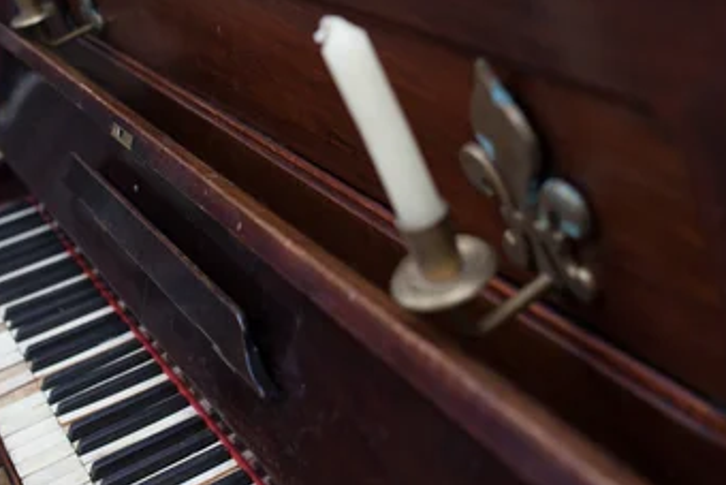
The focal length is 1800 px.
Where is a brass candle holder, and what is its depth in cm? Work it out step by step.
Pixel: (524, 223)
Endpoints: (472, 332), (526, 116)
Size in the image = sqrt((526 - 472)^2 + (332 - 116)^2) = 223 px
Actual size ≈ 14.7 cm
Distance = focal length * actual size / size in the image = 1800 * 14.7 / 223 = 118.7 cm
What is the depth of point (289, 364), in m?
1.597
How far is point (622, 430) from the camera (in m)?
1.214
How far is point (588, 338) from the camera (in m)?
1.233
